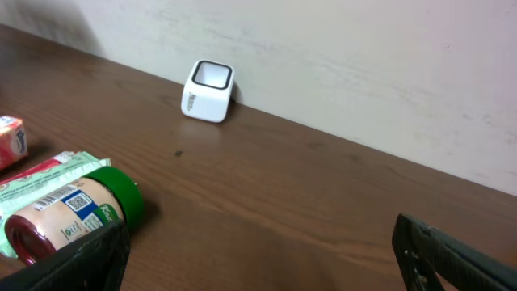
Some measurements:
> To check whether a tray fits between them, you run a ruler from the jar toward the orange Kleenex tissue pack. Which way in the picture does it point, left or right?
left
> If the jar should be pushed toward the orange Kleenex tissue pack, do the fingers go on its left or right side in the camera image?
right
